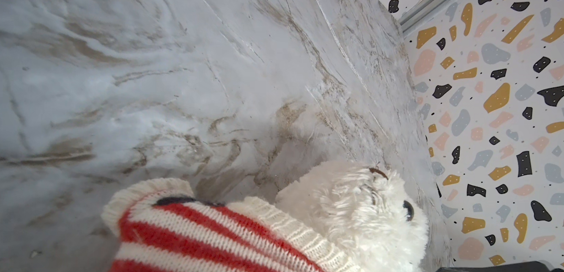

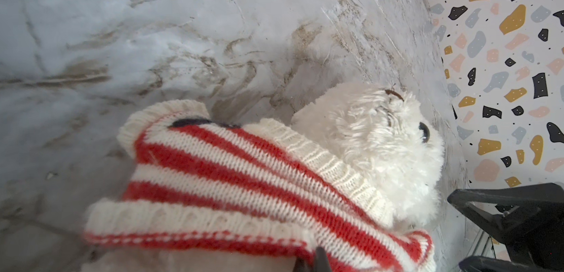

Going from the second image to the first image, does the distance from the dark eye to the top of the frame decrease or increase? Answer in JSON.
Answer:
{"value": "increase"}
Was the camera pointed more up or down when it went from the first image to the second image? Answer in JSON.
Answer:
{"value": "down"}
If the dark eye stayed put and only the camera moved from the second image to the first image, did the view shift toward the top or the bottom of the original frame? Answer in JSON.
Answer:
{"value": "the top"}
